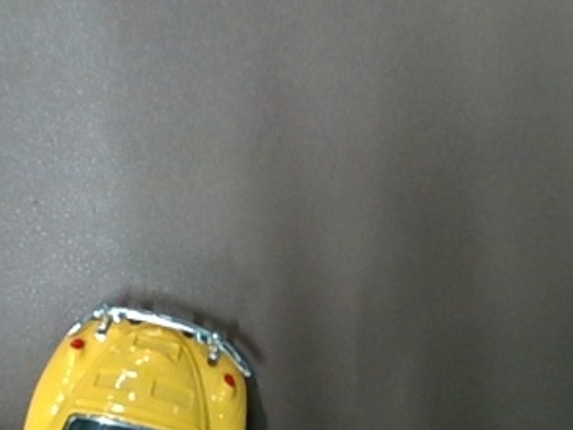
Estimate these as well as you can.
What distance separates point (120, 8) from the camera? Use inches. -> 6.4
Which one's further back, the car near (135, 409) or point (317, 409)? -> point (317, 409)
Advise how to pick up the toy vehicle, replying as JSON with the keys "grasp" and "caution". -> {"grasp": "Center the gripper over the body and close gently on both sides.", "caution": "Avoid pulling on the thin bumper, and expect the wheels may roll."}
Please report the distance between the lens and point (462, 245). Use inches. -> 6.7
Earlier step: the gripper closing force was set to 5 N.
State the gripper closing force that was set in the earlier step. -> 5 N
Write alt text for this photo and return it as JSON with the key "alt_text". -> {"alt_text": "A shiny yellow toy car, partly out of frame at the lower left, on a plain grey surface."}
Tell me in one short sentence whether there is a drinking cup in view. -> No, there is no drinking cup in view.
